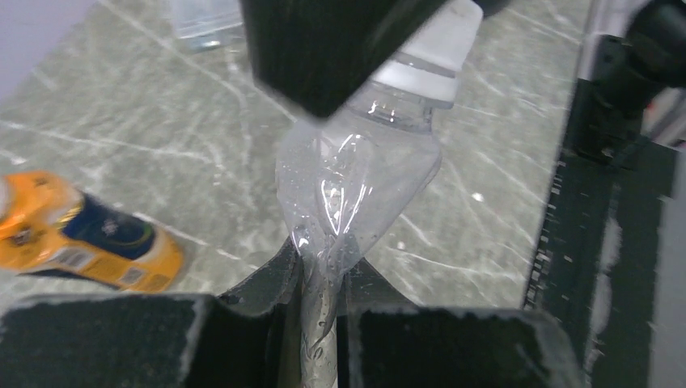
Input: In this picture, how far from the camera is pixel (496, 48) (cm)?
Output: About 48.2 centimeters.
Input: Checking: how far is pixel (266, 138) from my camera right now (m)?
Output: About 0.438 meters.
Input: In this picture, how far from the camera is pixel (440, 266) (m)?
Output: About 0.371 meters.
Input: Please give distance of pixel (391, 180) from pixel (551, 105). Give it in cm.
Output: About 45.7 centimeters.
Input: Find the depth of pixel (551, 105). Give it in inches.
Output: About 17.5 inches.
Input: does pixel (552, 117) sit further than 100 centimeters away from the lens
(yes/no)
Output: No.
